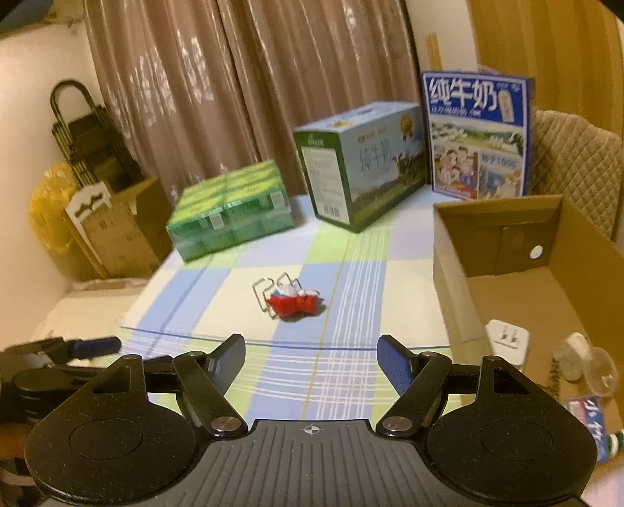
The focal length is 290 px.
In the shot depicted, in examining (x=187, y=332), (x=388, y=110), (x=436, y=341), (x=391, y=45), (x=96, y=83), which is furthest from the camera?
(x=96, y=83)

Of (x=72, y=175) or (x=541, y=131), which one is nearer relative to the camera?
(x=541, y=131)

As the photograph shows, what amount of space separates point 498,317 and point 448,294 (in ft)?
0.33

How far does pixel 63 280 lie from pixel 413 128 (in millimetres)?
1883

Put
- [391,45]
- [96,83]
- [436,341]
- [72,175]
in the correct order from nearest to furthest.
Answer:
[436,341] → [391,45] → [72,175] → [96,83]

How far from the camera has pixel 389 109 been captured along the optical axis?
0.53 metres

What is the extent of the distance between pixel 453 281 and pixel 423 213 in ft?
1.07

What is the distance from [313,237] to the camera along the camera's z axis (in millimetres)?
581

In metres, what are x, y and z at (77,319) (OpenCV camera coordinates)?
(-1.114, 0.236, 1.035)

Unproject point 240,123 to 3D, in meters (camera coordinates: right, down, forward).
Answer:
(-0.397, -0.807, 1.427)

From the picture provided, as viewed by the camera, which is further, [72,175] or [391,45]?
[72,175]

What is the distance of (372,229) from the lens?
554 millimetres

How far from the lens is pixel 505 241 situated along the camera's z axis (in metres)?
0.34

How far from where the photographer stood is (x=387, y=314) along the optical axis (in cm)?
38.9

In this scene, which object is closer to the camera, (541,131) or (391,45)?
(541,131)

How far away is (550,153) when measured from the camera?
1.511 feet

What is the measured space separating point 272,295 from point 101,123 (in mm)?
1981

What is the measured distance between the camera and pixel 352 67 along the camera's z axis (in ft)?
3.69

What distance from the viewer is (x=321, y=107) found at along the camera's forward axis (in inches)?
51.25

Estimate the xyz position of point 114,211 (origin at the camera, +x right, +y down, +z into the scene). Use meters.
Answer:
(-0.853, -0.254, 1.034)

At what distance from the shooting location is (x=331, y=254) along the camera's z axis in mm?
523

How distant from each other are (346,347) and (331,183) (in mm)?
306

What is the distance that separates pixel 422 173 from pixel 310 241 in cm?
32.5
